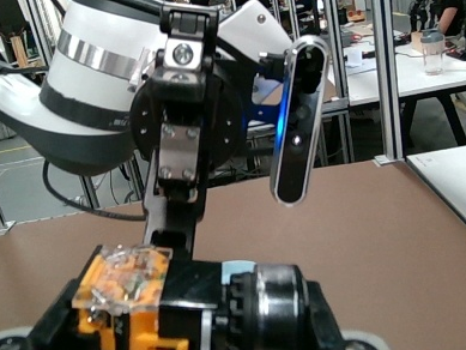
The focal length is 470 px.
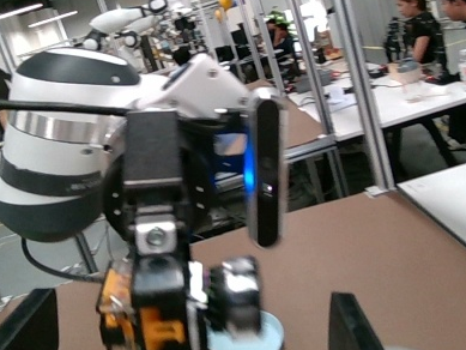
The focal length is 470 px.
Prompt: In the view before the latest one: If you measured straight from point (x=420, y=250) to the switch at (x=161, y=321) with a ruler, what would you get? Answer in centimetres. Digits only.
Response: 88

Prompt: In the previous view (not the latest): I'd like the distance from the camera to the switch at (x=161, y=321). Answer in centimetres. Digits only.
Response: 13

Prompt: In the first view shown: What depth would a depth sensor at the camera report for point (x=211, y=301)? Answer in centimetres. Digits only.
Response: 13

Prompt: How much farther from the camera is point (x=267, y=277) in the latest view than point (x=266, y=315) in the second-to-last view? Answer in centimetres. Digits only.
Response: 93

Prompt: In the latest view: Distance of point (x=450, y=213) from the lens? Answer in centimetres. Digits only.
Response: 112

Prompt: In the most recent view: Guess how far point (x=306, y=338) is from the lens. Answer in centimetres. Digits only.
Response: 84

